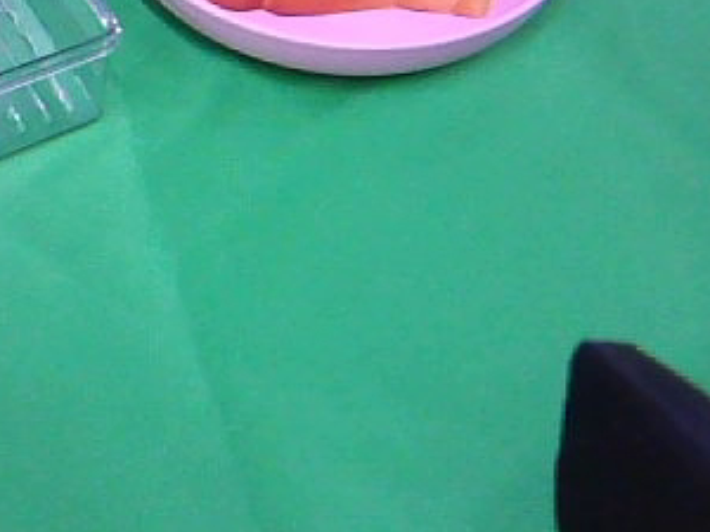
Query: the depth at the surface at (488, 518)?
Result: approx. 390 millimetres
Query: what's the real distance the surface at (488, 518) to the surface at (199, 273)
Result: approx. 126 millimetres
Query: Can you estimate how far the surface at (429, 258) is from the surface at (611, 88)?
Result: approx. 124 millimetres
